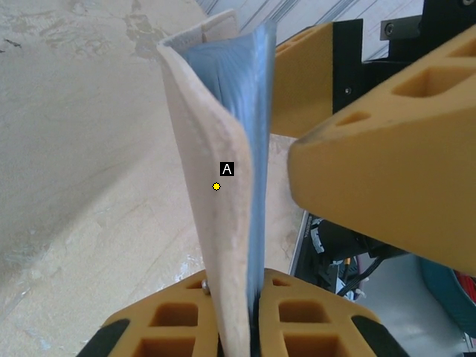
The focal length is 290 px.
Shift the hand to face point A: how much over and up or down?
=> Slide 0.4 centimetres to the left and 4.7 centimetres up.
